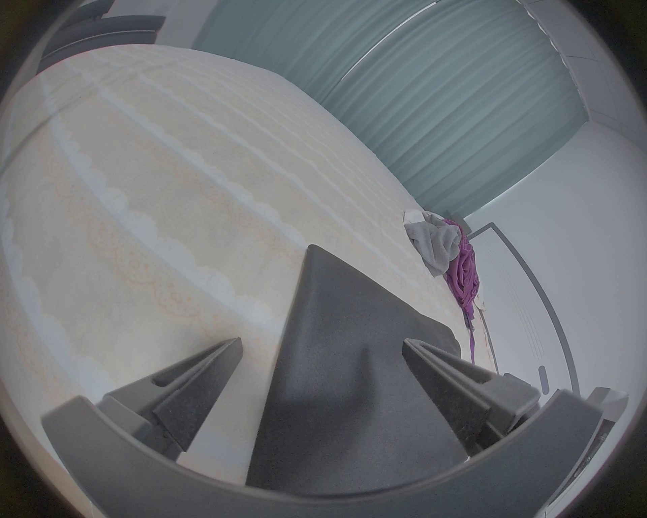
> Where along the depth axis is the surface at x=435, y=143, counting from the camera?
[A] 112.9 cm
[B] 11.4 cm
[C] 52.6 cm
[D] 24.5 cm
A
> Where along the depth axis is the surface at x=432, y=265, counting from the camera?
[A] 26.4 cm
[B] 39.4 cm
B
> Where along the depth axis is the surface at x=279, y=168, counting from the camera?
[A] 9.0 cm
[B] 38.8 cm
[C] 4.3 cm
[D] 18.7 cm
D
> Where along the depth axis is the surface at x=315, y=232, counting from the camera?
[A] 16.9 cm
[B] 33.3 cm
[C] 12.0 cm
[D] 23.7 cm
A
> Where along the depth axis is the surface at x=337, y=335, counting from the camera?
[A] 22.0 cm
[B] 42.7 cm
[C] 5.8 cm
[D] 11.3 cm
D
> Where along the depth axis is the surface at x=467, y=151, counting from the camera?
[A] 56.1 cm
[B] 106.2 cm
B
